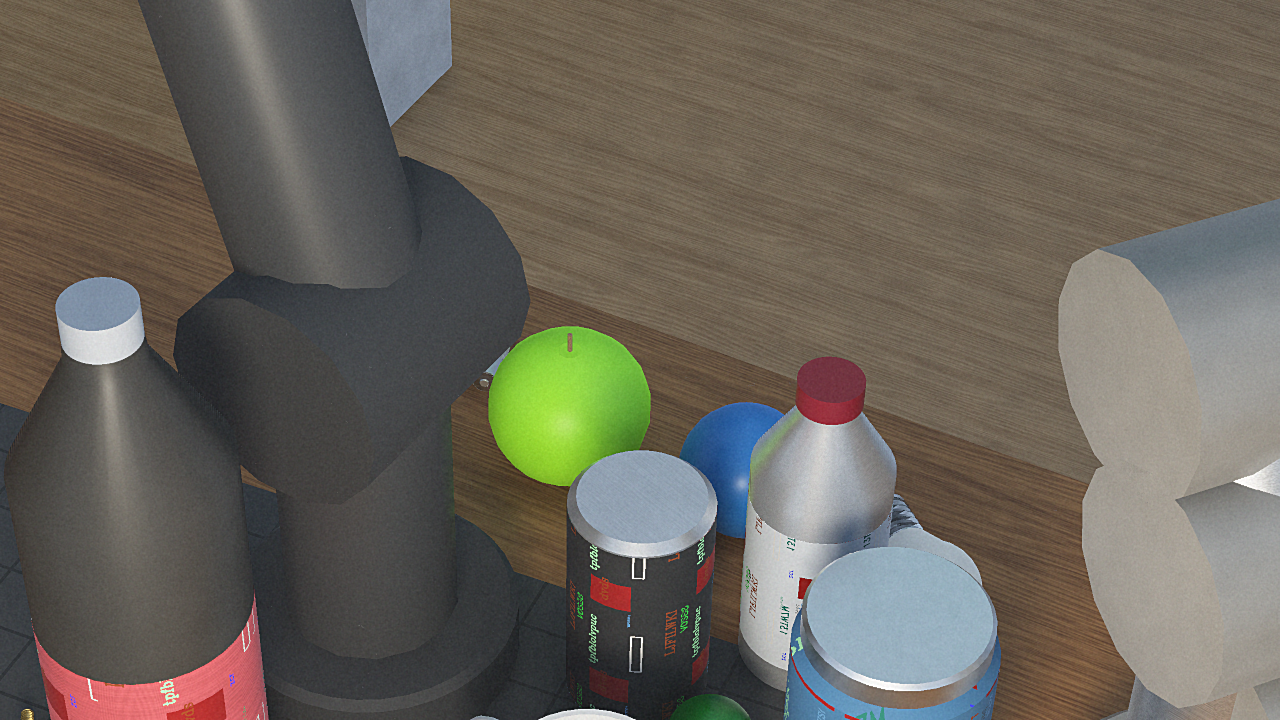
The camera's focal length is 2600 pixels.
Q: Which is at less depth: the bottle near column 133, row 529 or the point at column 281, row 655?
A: The bottle near column 133, row 529, I think.
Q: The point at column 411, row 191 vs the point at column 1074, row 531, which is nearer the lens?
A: That's the point at column 411, row 191.
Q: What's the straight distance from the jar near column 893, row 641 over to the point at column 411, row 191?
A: Just about 27.3 cm.
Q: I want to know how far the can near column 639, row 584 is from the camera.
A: Approximately 112.6 cm.
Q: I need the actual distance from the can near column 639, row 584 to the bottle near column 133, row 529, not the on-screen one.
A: That's roughly 25.5 cm.
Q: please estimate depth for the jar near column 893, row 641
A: About 106.7 cm from the camera.
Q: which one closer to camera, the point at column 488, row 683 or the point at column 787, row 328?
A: I'd say the point at column 488, row 683.
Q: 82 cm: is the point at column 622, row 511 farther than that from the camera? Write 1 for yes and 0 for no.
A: 1
